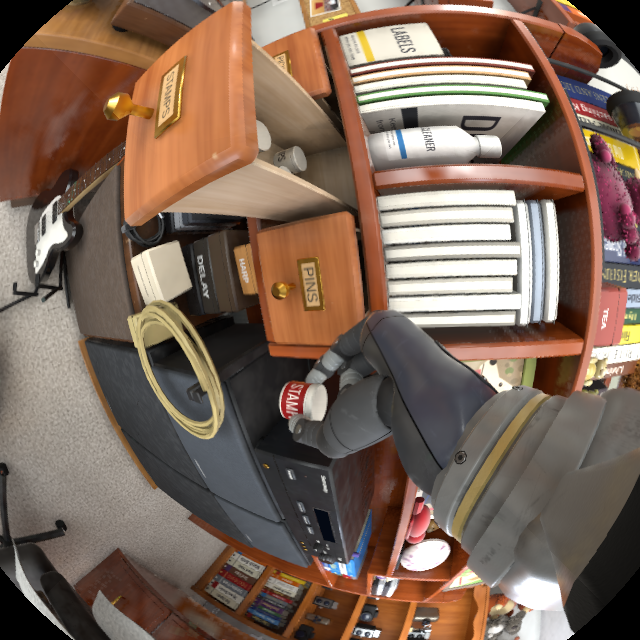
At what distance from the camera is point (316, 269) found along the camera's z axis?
215mm

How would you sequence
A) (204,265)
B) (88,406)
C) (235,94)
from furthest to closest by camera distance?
1. (88,406)
2. (204,265)
3. (235,94)

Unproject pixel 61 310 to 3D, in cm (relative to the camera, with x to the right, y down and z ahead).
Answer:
(-101.9, -3.7, 56.9)

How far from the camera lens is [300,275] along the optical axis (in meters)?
0.223

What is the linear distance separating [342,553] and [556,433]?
60.0cm

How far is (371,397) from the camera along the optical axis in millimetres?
94

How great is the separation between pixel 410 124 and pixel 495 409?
0.930 ft

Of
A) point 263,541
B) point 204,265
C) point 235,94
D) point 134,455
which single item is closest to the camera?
point 235,94

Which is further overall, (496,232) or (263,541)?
(263,541)

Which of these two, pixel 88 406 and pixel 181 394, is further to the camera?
pixel 88 406

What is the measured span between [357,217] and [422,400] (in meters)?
0.461

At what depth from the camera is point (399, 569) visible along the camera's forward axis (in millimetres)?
417

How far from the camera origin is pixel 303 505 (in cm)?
33.0

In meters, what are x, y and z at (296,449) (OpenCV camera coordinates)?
(-0.035, 0.190, 0.323)

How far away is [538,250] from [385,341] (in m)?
0.203

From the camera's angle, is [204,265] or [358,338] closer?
[358,338]

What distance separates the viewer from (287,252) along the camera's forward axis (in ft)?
0.733

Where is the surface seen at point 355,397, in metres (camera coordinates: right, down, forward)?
(0.015, 0.033, 0.099)

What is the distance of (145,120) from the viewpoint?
3.15 inches

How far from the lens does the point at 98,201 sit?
0.344 m

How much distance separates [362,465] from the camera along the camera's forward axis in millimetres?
445

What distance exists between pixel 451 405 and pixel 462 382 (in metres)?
0.010

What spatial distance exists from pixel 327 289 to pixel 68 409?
114.4 cm
